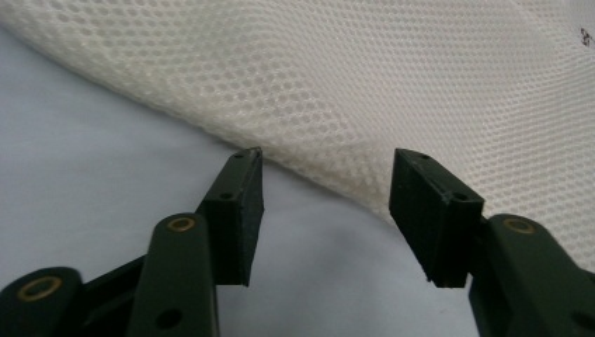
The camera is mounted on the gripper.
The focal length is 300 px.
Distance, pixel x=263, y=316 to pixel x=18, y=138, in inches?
roughly 4.4in
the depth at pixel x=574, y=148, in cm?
I'd estimate 18.2cm.
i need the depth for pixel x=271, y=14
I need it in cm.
Looks like 14.9cm.
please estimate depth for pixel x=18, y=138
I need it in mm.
111mm, roughly.
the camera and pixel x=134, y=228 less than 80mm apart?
no
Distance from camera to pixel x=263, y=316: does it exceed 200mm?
no
